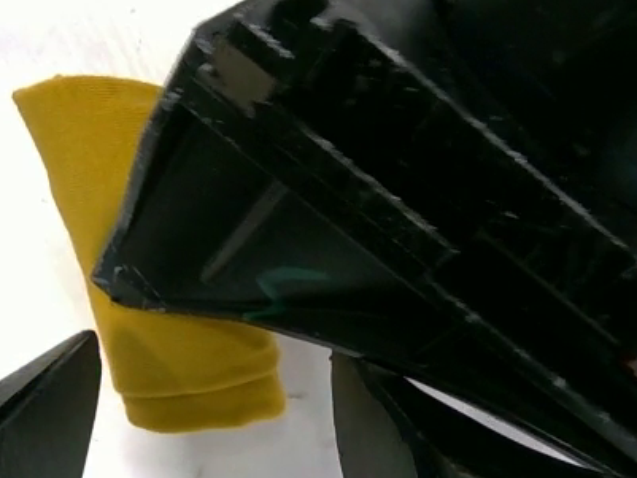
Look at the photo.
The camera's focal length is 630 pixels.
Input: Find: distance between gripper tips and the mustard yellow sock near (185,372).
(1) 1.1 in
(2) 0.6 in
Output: 2
